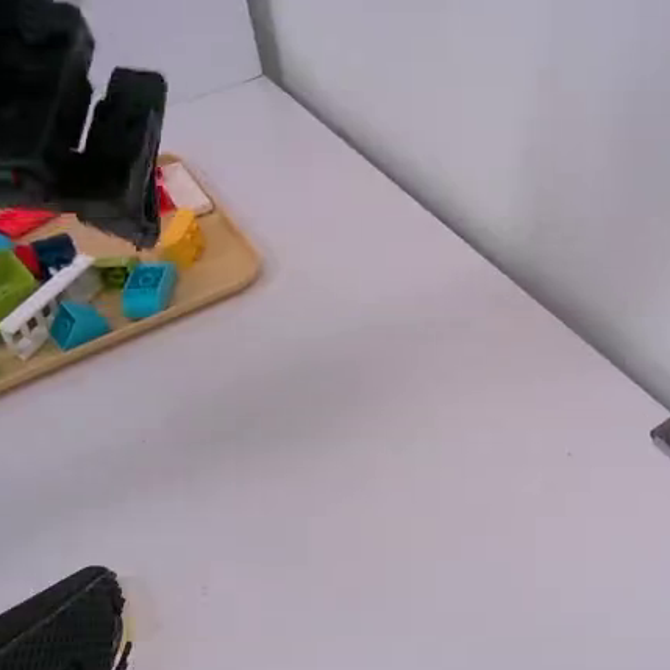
> Could you tell me the width of the block @ 149,292?
approx. 1.5 in
> Any idea how far the block @ 149,292 is from the wooden tray @ 228,266?
approx. 3.2 in
> From the camera, how far is the wooden tray @ 228,266?
approx. 22.7 in
